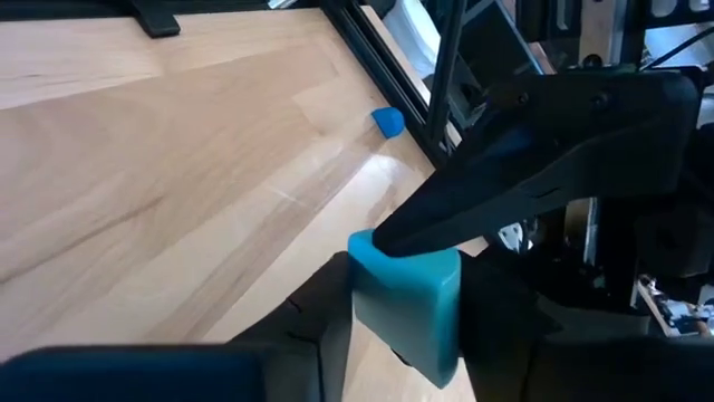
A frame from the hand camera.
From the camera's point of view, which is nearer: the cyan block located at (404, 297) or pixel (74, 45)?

cyan block located at (404, 297)

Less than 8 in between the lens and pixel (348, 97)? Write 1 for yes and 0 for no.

0

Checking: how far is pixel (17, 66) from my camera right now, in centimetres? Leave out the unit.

17.2

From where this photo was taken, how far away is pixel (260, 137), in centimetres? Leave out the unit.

27.5

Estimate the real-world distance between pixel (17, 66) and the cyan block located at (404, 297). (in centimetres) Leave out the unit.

21.4

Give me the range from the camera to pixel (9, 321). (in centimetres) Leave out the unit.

13.4

